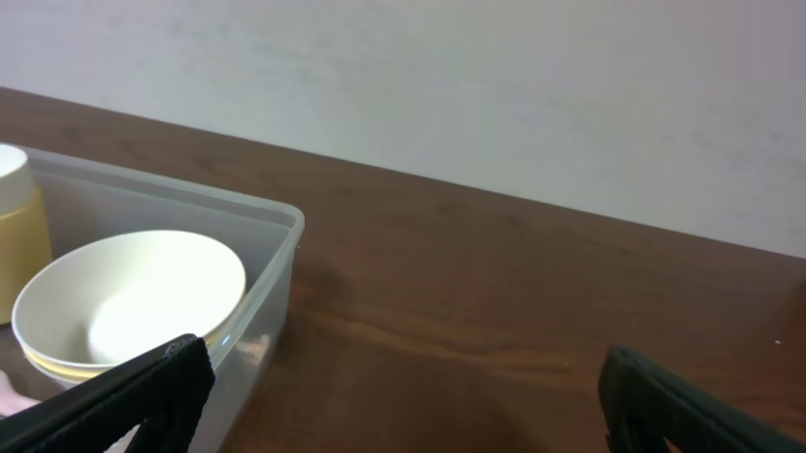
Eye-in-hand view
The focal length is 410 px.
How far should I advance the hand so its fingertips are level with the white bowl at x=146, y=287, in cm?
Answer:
around 15.7 cm
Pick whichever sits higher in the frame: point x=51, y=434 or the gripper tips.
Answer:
the gripper tips
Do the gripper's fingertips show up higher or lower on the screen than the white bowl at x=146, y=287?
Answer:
lower
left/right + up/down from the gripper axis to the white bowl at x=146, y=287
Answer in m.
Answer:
left 0.171 m; down 0.080 m
